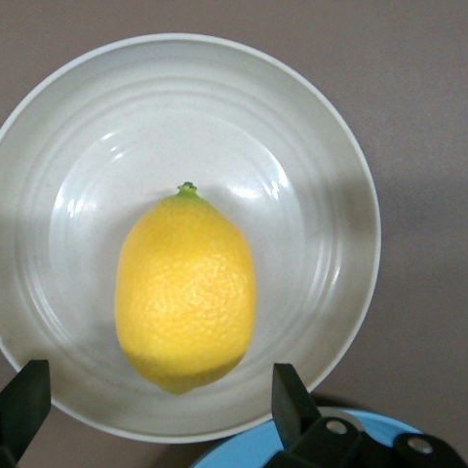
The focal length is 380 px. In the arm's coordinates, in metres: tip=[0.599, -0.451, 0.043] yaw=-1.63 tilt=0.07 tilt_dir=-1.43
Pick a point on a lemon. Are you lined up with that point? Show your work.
Lemon: at (184, 292)
Spot straight below the gripper: (161, 381)
Error right in the image ≈ 0.009 m
Error up in the image ≈ 0.043 m
Image right, in the arm's axes = (cos(yaw), sin(yaw)) = (cos(-1.63), sin(-1.63)) = (-0.059, -0.998)
Image up, in the arm's axes = (-sin(yaw), cos(yaw)) = (0.998, -0.059)
Move = error right · image right + error up · image up = 0.009 · (-0.059, -0.998) + 0.043 · (0.998, -0.059) = (0.042, -0.012) m
Target = tip + move = (0.599, -0.451) + (0.042, -0.012) = (0.641, -0.463) m
Distance to move = √(0.042² + (-0.012)²) = 0.044 m
Lined up (within 0.02 m)? 0.044 ≥ 0.02, so no
